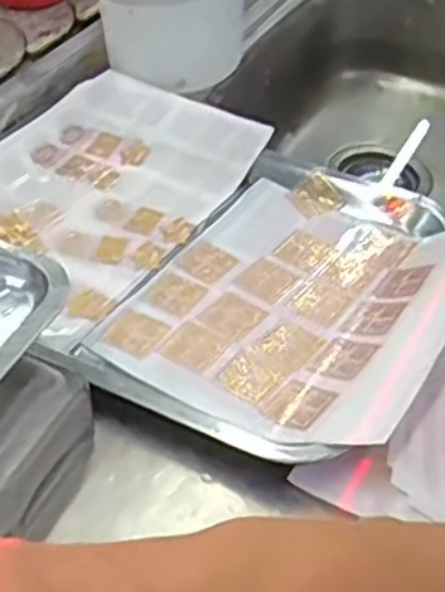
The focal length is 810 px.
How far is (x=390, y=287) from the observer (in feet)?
1.76

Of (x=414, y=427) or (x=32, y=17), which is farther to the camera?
(x=32, y=17)

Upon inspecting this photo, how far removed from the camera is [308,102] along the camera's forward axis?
0.97m

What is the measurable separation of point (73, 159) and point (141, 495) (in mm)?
310

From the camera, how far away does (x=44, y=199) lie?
59.2 cm

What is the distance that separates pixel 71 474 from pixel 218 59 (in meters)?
0.41

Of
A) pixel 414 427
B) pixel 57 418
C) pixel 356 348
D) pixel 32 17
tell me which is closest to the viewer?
pixel 57 418

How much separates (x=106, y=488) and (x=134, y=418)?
0.150 ft

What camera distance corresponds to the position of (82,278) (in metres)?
0.53

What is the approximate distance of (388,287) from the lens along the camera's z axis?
1.760ft

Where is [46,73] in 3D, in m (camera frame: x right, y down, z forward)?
(-0.150, -0.189, 0.683)

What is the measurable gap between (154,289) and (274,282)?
0.08m

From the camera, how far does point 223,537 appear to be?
0.741ft

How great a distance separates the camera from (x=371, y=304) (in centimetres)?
52.2

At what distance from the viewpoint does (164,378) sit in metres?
0.47

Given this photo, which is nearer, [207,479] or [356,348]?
[207,479]

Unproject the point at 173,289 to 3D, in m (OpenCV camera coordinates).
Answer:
(-0.033, -0.004, 0.532)

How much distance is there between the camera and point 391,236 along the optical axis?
0.60m

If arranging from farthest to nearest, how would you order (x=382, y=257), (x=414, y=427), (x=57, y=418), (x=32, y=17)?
(x=32, y=17) → (x=382, y=257) → (x=414, y=427) → (x=57, y=418)

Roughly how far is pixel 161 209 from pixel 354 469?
25.7 centimetres

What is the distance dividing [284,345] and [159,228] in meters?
0.14

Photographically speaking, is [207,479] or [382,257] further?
[382,257]

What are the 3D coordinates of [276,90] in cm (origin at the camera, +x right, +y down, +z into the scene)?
(6.2, -23.6, 93.1)
